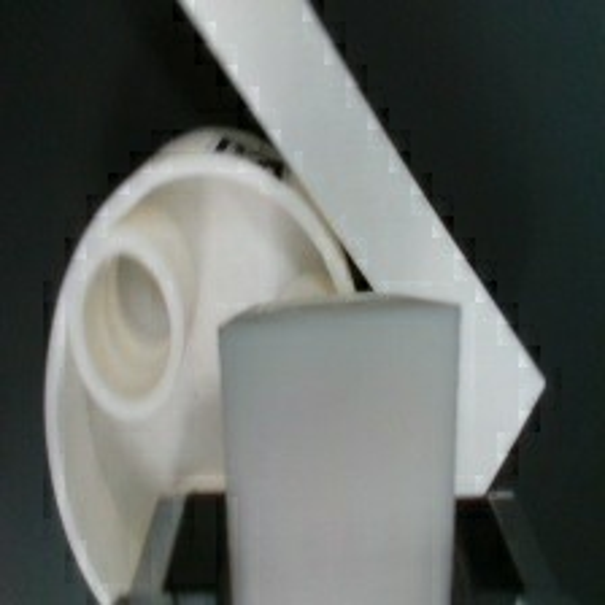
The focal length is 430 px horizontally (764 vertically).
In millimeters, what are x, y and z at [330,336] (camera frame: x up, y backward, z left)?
(-4, -69, -4)

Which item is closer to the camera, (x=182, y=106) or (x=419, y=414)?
(x=419, y=414)

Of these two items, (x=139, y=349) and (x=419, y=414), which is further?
(x=139, y=349)

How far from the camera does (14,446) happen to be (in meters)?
0.160

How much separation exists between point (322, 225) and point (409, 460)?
5.6 cm

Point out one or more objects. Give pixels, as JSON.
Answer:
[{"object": "seat", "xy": [163, 311]}]

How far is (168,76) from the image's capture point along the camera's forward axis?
5.39 inches

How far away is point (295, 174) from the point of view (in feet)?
0.380

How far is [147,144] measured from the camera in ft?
0.462

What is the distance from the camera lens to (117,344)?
137 mm

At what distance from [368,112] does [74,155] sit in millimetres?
97

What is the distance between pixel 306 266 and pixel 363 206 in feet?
0.099

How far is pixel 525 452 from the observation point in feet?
0.550

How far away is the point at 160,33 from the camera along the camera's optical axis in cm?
13.4

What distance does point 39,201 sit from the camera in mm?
143

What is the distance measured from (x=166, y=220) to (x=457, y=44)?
9.7cm

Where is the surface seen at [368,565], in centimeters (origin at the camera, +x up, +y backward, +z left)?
(-2.6, -7.2, -1.0)

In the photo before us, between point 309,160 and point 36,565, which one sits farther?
point 36,565
